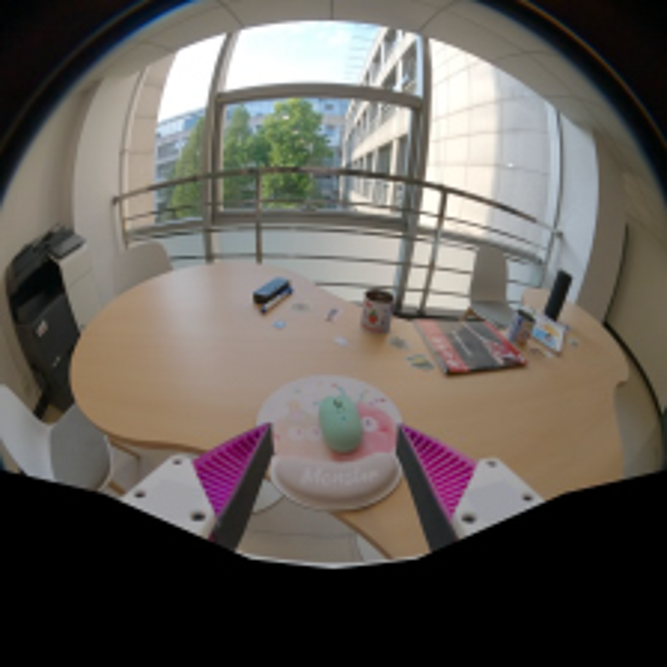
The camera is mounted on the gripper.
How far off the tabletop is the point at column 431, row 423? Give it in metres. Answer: 0.000
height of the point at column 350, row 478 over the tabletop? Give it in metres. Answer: 0.020
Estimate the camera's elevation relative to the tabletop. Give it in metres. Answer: 0.337
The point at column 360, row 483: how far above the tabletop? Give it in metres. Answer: 0.019
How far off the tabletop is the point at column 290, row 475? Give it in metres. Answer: 0.018
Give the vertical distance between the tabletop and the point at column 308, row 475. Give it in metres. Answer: 0.020
